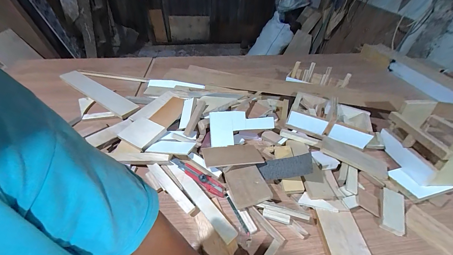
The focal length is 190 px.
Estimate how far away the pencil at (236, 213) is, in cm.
48.5
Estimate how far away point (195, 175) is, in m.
0.530
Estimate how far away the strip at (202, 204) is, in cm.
50.0
